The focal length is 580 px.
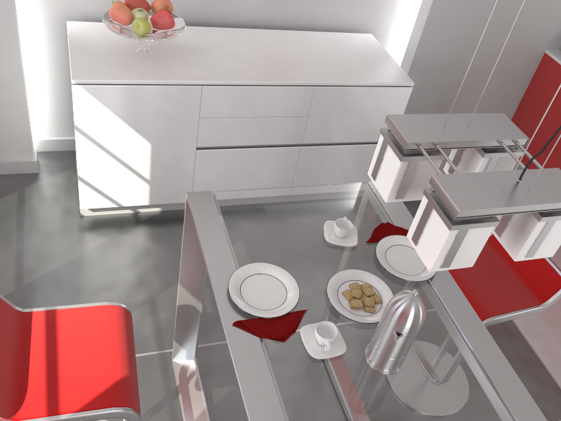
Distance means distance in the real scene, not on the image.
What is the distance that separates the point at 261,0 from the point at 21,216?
1.81 metres

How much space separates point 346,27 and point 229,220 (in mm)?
2168

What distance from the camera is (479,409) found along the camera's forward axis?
61.5 inches

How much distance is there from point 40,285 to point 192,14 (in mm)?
1689

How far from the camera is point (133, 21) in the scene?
275 centimetres

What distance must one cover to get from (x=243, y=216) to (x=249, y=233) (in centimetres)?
8

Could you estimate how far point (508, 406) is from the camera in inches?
62.5

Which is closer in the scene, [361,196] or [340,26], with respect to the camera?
[361,196]

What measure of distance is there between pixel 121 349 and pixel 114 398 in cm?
18

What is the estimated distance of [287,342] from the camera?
1623 millimetres

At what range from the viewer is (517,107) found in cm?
431

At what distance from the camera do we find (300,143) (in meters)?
3.31

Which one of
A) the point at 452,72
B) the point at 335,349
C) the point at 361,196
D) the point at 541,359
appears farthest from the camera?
the point at 452,72

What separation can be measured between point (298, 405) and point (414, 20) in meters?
3.00

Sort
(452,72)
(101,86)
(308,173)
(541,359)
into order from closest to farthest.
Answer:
(101,86) < (541,359) < (308,173) < (452,72)

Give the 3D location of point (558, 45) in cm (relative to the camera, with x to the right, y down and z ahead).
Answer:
(194, -115, 401)

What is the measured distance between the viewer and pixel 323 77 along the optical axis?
3.11 m

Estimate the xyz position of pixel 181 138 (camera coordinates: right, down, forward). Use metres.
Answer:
(-0.51, -0.38, 3.05)

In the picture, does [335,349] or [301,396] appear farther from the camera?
[335,349]

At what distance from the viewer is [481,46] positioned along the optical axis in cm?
382

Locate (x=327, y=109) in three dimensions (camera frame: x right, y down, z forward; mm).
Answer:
(261, -556, 3202)

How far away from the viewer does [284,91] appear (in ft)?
9.97

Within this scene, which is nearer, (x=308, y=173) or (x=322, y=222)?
(x=322, y=222)
